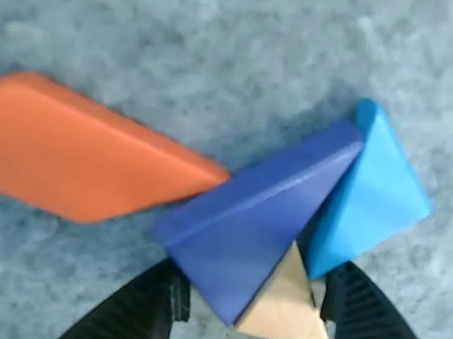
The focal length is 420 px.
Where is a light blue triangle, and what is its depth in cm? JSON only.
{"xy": [380, 197], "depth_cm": 9.8}
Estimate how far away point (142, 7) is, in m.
0.082
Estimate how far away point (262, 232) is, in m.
0.096
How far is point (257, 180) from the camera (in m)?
0.091
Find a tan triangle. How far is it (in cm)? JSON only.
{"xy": [282, 314], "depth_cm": 11.7}
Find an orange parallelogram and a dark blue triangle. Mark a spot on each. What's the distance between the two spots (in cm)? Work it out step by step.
Orange parallelogram: at (17, 134), depth ≈ 8.4 cm
Dark blue triangle: at (229, 236), depth ≈ 9.4 cm
Gap across the image ≈ 4.8 cm
Depth gap = 9.4 - 8.4 = 1.0 cm
Straight-line distance = sqrt(gap across the image^2 + depth gap^2) = sqrt(4.8^2 + 1.0^2) = 4.9 cm
